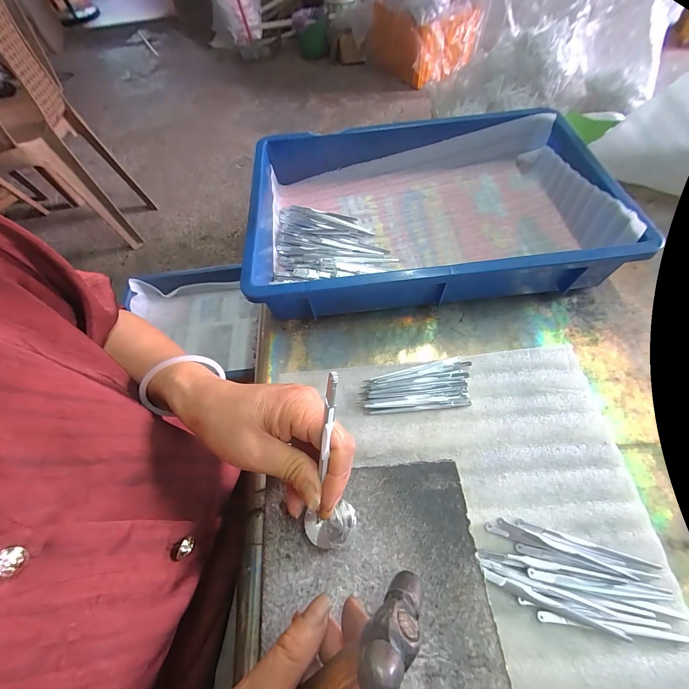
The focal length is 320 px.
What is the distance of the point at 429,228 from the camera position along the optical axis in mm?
443

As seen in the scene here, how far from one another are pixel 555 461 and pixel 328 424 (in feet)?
0.782

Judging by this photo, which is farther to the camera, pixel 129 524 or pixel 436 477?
pixel 436 477

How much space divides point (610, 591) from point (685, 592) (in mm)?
59

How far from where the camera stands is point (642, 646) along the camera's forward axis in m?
0.228

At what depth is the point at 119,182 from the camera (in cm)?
153.6

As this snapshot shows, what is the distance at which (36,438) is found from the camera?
17.0 centimetres

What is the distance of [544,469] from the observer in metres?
0.290

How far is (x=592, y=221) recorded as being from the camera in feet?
1.244

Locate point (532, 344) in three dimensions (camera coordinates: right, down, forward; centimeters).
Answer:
(21.0, 0.0, 35.5)

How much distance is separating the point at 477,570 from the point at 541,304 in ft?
0.985

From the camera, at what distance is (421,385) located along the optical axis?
332mm

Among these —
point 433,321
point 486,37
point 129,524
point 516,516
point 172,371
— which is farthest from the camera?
point 486,37

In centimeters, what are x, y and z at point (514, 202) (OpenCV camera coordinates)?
(24.5, -20.5, 45.8)

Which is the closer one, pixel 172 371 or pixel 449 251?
pixel 172 371

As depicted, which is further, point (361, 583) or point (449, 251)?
point (449, 251)

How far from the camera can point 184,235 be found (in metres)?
1.326

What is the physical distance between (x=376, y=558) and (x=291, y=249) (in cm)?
36.1

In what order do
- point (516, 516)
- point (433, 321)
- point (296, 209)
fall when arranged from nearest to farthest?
point (516, 516), point (433, 321), point (296, 209)

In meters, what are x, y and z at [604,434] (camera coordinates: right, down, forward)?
(0.247, 0.085, 0.301)

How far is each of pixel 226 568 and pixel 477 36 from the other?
2165 millimetres

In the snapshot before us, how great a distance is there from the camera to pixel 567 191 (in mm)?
417

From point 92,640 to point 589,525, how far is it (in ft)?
1.142
